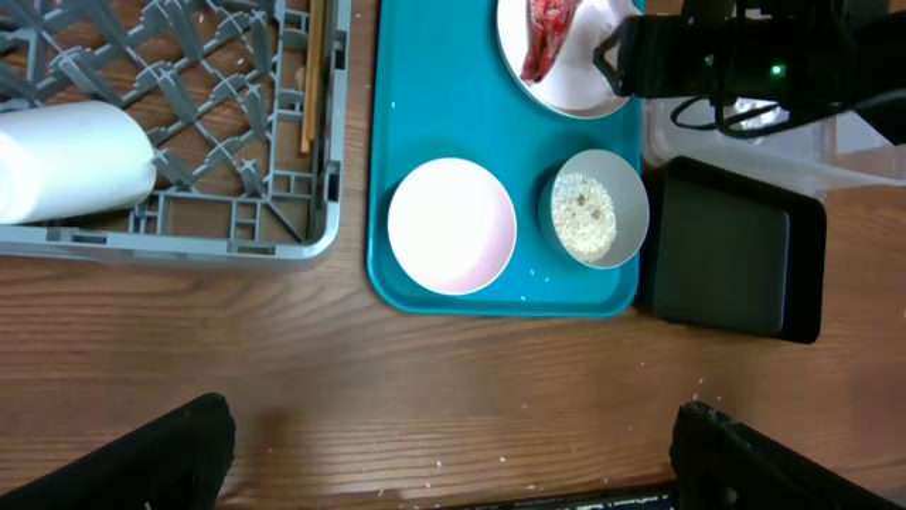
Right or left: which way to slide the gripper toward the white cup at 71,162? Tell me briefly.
I'm going with left.
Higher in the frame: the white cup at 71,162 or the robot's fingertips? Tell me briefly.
The white cup at 71,162 is higher in the frame.
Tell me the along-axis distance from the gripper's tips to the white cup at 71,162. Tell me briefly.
Around 19.4 cm to go.
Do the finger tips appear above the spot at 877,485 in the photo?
Yes.
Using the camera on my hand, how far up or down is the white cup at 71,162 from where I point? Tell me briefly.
Shift 0.4 cm up to line up.
